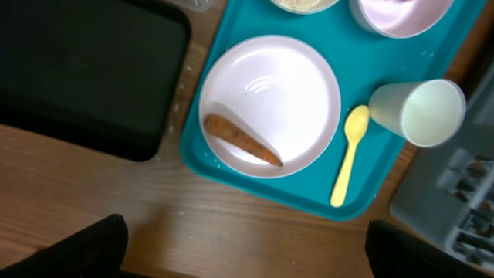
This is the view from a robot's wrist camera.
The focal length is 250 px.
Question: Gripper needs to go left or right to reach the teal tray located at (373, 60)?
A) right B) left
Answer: A

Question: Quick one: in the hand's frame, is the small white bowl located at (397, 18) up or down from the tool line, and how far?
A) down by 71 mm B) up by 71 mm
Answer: B

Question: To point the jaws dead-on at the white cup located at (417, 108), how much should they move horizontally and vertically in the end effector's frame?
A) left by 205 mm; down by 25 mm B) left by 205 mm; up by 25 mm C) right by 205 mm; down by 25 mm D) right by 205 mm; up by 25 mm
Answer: C

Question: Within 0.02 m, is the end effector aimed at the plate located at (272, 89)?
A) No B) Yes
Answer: A

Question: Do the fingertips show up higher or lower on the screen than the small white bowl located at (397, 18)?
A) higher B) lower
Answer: B

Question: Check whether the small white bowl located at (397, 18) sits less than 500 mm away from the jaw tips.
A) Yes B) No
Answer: A

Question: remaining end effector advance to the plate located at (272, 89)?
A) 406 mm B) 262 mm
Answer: B

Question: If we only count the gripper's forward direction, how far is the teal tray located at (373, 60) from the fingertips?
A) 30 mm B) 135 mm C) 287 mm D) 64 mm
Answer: C

